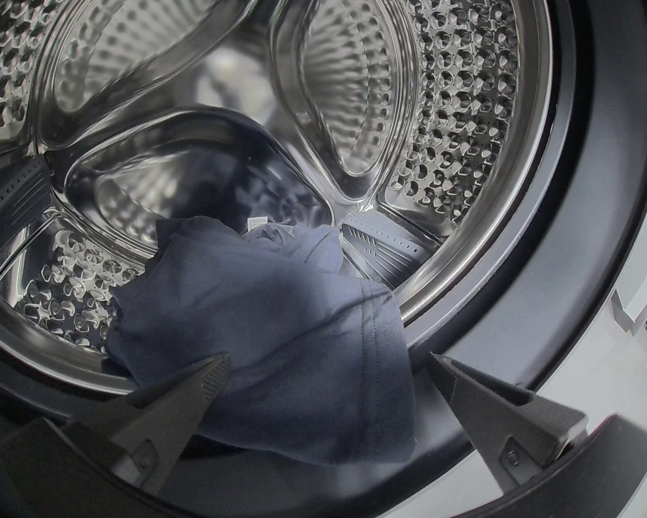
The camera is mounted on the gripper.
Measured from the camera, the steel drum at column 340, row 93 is 219 millimeters away.
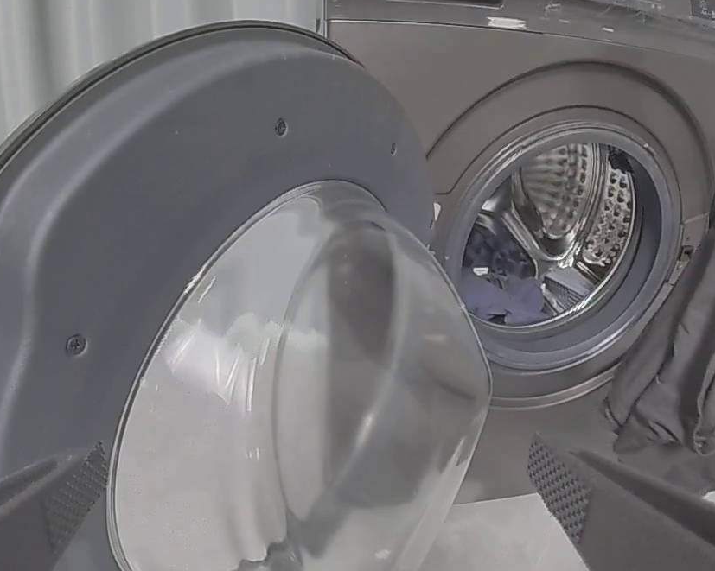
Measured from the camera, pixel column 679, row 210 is 518 millimeters away.
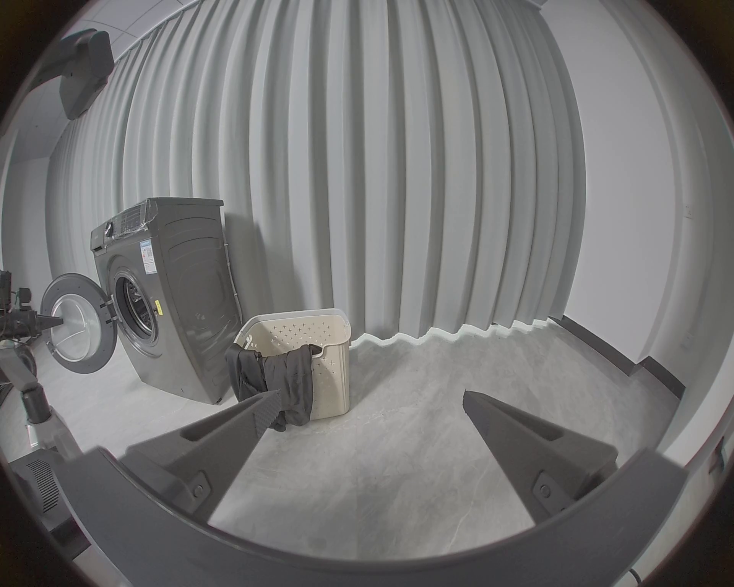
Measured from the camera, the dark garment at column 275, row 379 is 516 millimeters away.
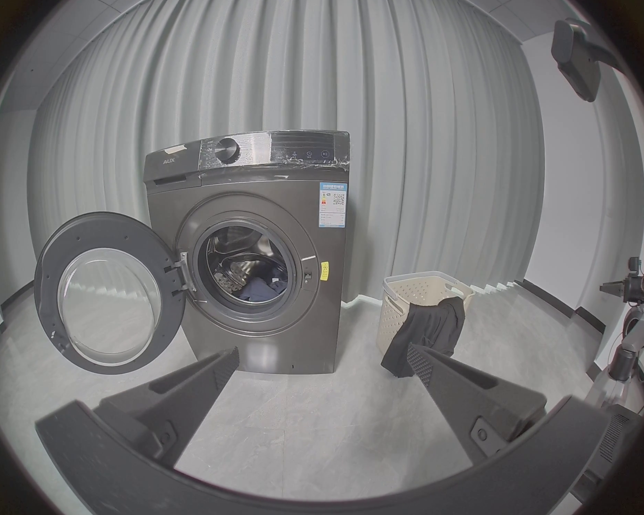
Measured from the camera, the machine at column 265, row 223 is 447 millimeters away.
